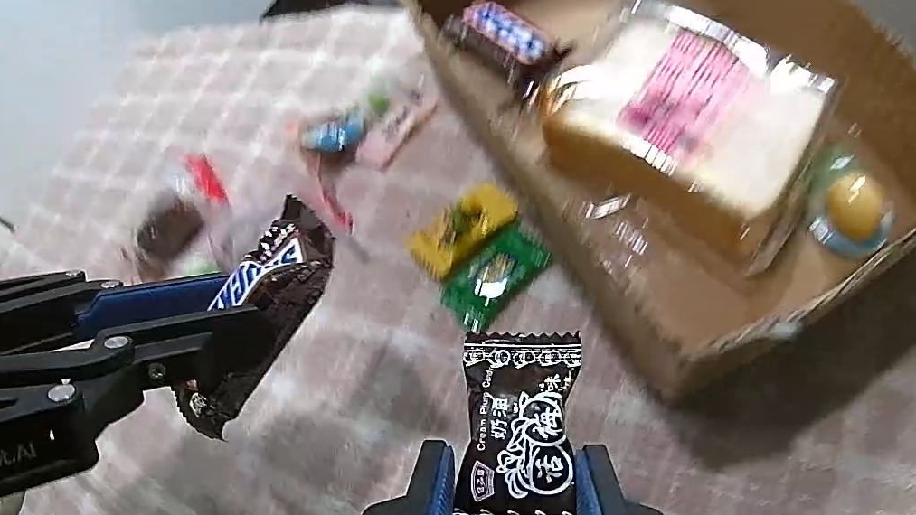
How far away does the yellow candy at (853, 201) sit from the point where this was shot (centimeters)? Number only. 19.4
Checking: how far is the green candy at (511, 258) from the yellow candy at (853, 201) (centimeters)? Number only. 14.9
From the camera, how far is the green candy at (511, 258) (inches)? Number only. 9.4
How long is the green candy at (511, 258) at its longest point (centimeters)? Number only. 4.6
